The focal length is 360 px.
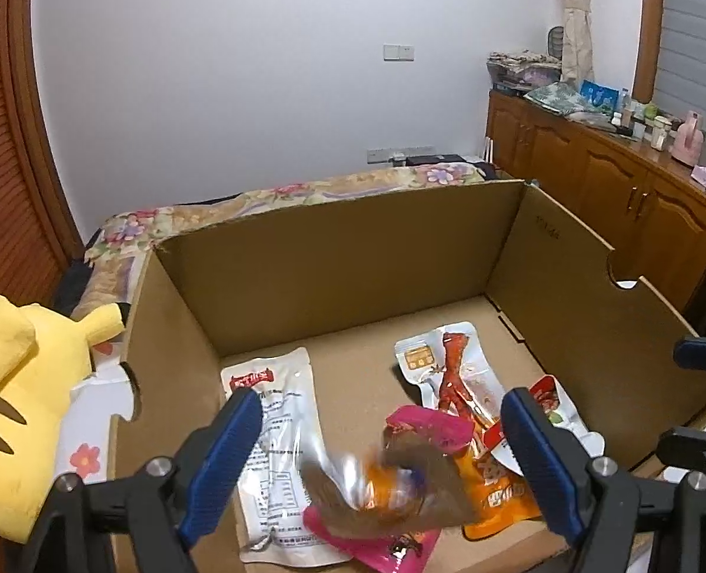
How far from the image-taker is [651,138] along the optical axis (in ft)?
3.686

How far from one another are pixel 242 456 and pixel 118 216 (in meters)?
1.320

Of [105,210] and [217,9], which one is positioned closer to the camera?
[217,9]

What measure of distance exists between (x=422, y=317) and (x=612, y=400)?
0.188 meters

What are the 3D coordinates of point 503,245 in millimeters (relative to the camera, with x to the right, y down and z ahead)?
(141, -39, 320)

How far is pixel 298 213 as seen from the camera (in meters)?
0.251

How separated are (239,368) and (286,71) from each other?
1.766m

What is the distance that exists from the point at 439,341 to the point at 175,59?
6.154 feet

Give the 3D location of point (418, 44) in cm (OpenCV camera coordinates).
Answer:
(32.6, -132.4, 162.5)

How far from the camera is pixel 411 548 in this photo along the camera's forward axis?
161 millimetres

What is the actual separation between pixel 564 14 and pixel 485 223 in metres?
2.000

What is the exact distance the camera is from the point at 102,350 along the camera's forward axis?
22.78 inches

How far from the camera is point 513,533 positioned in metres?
0.178

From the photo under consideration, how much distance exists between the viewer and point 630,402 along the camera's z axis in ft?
0.617

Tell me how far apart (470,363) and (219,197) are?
1959 millimetres

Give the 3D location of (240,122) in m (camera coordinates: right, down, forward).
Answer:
(-0.602, -0.860, 1.704)

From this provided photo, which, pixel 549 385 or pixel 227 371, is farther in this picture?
pixel 227 371

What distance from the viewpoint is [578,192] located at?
141.0cm

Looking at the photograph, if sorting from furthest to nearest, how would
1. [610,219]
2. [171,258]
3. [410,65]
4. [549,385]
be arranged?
[410,65] > [610,219] > [171,258] > [549,385]

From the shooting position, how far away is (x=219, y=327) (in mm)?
286

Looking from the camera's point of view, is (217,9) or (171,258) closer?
(171,258)

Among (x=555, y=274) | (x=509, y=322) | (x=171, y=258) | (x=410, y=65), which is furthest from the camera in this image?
(x=410, y=65)

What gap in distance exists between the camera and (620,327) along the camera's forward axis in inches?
7.85
